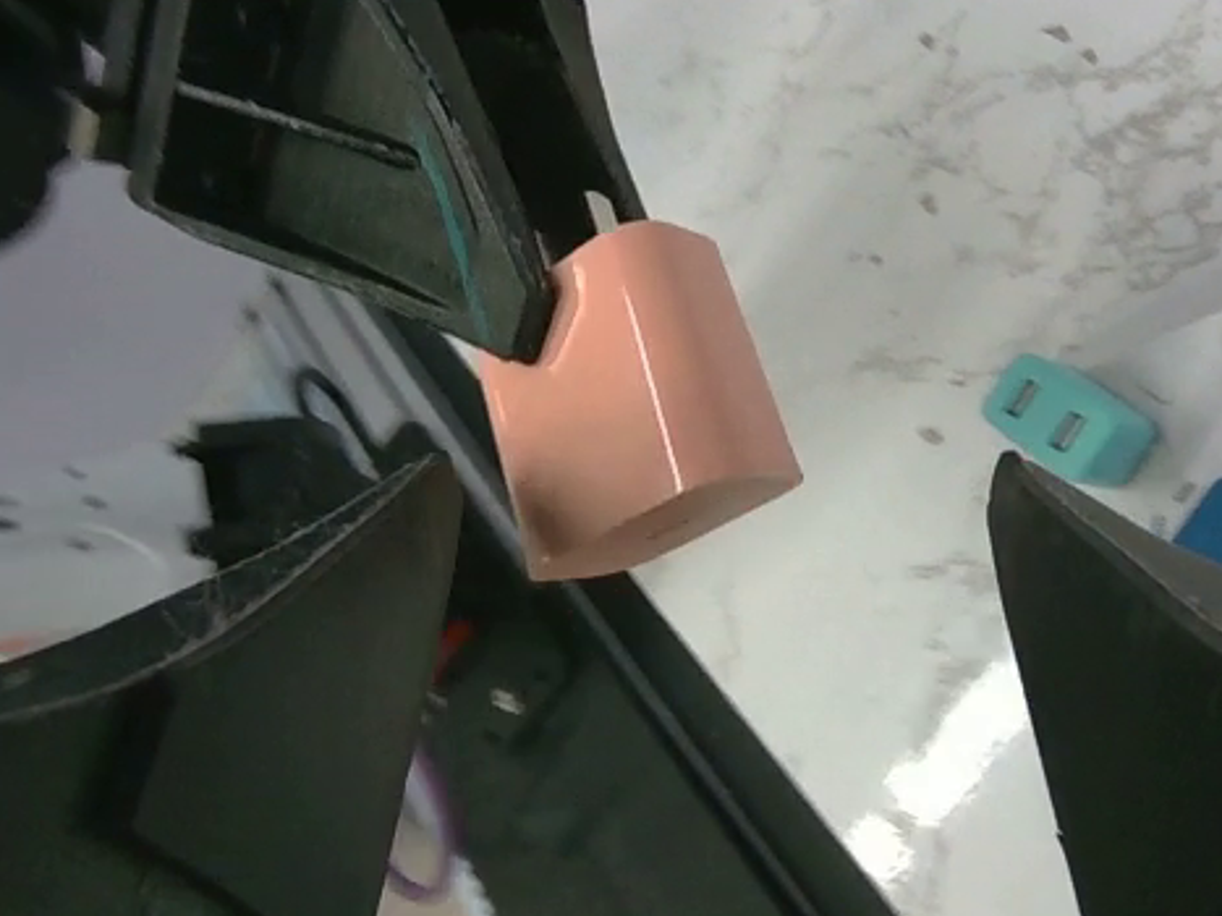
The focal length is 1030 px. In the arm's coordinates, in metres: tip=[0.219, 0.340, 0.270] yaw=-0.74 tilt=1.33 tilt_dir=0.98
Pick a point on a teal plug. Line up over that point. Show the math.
Teal plug: at (1068, 422)
Going straight down, the gripper lands at: (722, 482)
Gap right in the image ≈ 0.010 m
Gap up in the image ≈ 0.058 m
Image right, in the arm's axes = (cos(yaw), sin(yaw)) = (cos(-0.74), sin(-0.74)) = (0.738, -0.674)
Image up, in the arm's axes = (-sin(yaw), cos(yaw)) = (0.674, 0.738)
Move = gap right × image right + gap up × image up = 0.010 × (0.738, -0.674) + 0.058 × (0.674, 0.738) = (0.046, 0.036) m
New position = tip + move = (0.219, 0.340) + (0.046, 0.036) = (0.265, 0.376) m
Distance to move = √(0.046² + 0.036²) = 0.058 m
Already lined up (within 0.02 m)? 0.058 ≥ 0.02, so no
